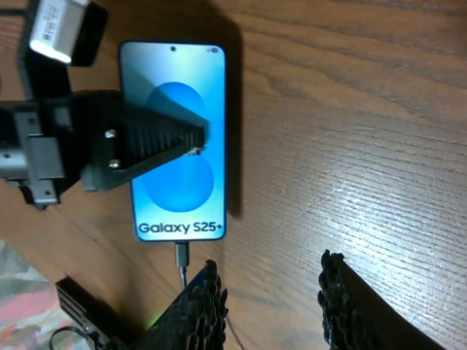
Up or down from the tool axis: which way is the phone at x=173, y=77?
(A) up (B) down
A

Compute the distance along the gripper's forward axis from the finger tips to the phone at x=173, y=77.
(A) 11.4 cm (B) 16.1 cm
B

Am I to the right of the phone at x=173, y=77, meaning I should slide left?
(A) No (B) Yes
B

